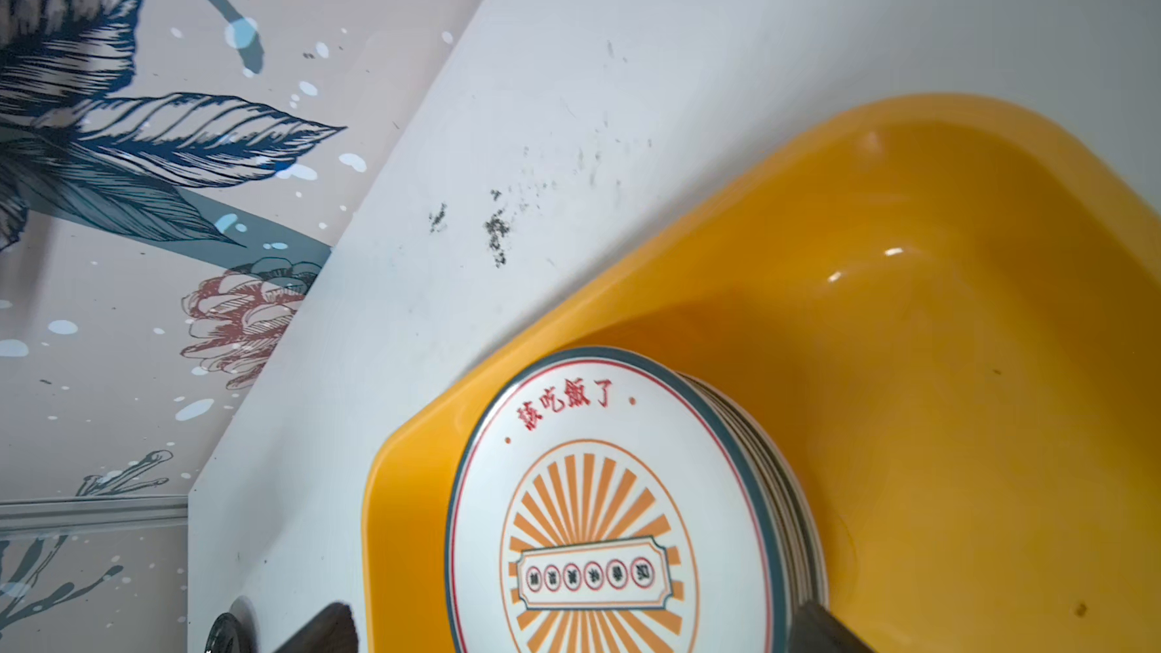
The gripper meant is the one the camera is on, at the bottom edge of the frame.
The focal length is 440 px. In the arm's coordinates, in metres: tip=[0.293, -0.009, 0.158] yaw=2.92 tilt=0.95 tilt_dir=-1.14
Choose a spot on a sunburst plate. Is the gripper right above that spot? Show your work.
Sunburst plate: pixel (613, 564)
Spot straight below the gripper: (727, 566)
Error right in the picture ≈ -0.050 m
Error up in the picture ≈ -0.004 m
Picture right, in the arm's axes = (cos(yaw), sin(yaw)) = (cos(2.92), sin(2.92)) = (-0.976, 0.220)
Picture up, in the arm's axes = (-sin(yaw), cos(yaw)) = (-0.220, -0.976)
Move = error right × picture right + error up × picture up = -0.050 × (-0.976, 0.220) + (-0.004) × (-0.220, -0.976) = (0.050, -0.007) m
New position = tip + move = (0.293, -0.009) + (0.050, -0.007) = (0.343, -0.016) m
Distance to move = √(0.050² + (-0.007)²) = 0.050 m
Lined up (within 0.02 m)? 0.050 ≥ 0.02, so no
